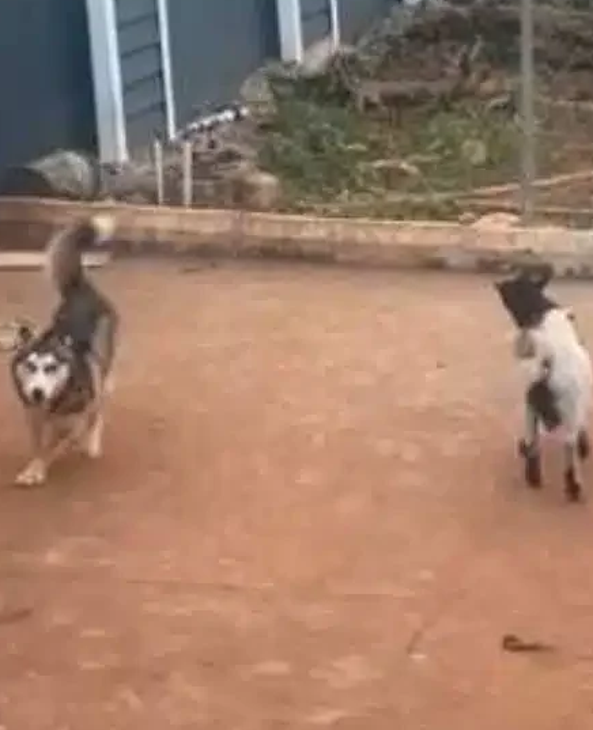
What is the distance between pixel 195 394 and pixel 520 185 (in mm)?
3426

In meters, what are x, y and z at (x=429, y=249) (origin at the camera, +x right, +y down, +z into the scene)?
(0.54, -0.47, 8.92)

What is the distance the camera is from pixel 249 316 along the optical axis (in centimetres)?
797

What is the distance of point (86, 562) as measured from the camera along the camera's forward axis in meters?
5.09

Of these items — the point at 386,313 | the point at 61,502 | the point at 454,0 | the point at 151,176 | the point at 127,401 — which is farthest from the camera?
the point at 454,0

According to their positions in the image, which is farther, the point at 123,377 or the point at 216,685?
the point at 123,377

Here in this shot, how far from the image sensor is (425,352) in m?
7.30

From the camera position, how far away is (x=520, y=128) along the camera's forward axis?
11.7 m

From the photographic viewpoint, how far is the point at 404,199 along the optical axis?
10.3 m

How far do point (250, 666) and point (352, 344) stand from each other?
311cm

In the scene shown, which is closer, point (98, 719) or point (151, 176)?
point (98, 719)

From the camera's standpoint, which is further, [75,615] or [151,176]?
[151,176]

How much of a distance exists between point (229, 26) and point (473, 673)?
28.5 feet

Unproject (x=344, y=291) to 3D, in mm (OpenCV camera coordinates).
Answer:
(186, -283, 8468)

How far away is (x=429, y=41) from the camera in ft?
48.4

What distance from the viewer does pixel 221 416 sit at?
642 centimetres

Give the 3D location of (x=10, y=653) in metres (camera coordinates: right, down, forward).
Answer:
(-0.59, 0.59, 4.51)

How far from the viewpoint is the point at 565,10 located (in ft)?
48.8

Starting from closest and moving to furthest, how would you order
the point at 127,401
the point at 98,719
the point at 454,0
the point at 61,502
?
the point at 98,719 < the point at 61,502 < the point at 127,401 < the point at 454,0

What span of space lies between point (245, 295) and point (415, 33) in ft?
22.2

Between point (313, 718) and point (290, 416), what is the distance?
2.33m

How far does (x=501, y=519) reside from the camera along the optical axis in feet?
17.7

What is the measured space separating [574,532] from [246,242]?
419 centimetres
